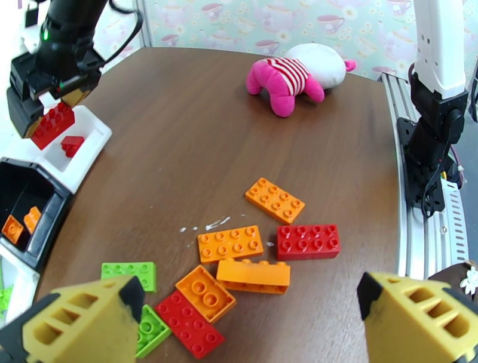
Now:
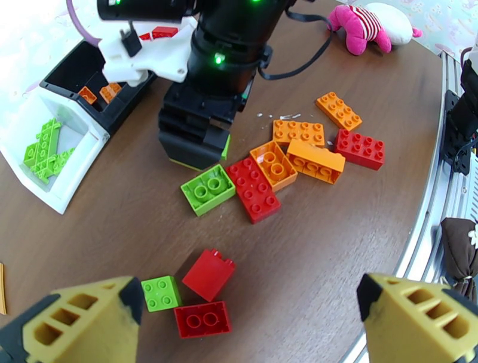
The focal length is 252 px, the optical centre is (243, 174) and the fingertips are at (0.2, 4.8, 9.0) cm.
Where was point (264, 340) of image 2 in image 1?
out of view
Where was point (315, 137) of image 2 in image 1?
[250, 245]
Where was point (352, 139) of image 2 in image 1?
[295, 235]
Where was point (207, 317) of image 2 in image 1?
out of view
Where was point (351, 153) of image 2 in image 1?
[296, 253]
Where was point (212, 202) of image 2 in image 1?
[149, 347]
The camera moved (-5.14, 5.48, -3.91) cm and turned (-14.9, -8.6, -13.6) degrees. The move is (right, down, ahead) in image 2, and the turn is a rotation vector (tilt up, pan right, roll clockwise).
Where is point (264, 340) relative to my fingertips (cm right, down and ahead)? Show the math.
In image 1: out of view, so can't triangulate
Estimated depth ≈ 20.3 cm
Right of the camera ≈ 2.0 cm
Down from the camera ≈ 16.3 cm
Offset = (right, down, depth) − fingertips = (2.0, 16.3, 20.3) − (0.2, 4.8, 9.0) = (1.8, 11.5, 11.3) cm
If I closed now, would that point be between the fingertips? no
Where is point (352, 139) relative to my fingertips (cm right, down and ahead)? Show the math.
In image 1: (295, 235)
Lens distortion: too large to triangulate
Estimated depth ≈ 28.5 cm
Right of the camera ≈ 13.3 cm
Down from the camera ≈ -4.3 cm
Offset = (right, down, depth) − fingertips = (13.3, -4.3, 28.5) − (0.2, 4.8, 9.0) = (13.1, -9.1, 19.5) cm
If I closed now, would that point be between the fingertips? no
